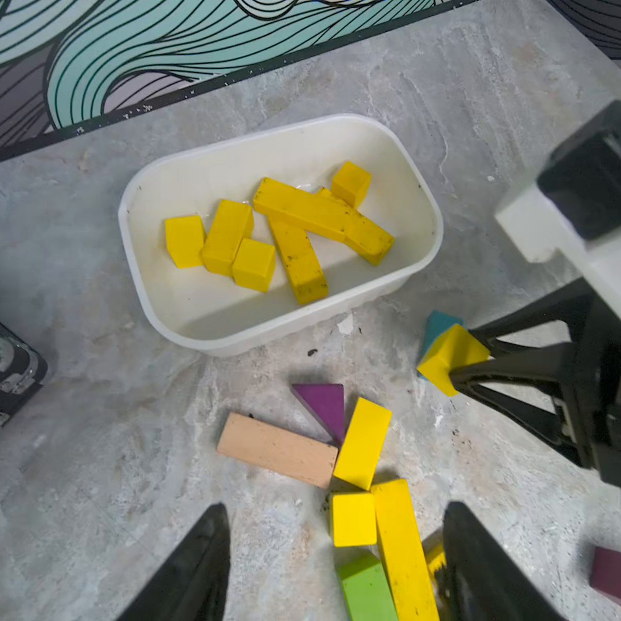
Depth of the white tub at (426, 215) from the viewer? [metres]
0.31
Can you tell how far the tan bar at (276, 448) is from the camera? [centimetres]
27
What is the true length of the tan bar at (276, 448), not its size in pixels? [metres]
0.09
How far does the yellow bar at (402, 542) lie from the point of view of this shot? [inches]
10
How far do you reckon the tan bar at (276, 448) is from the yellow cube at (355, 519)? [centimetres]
7
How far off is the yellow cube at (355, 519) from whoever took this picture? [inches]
10
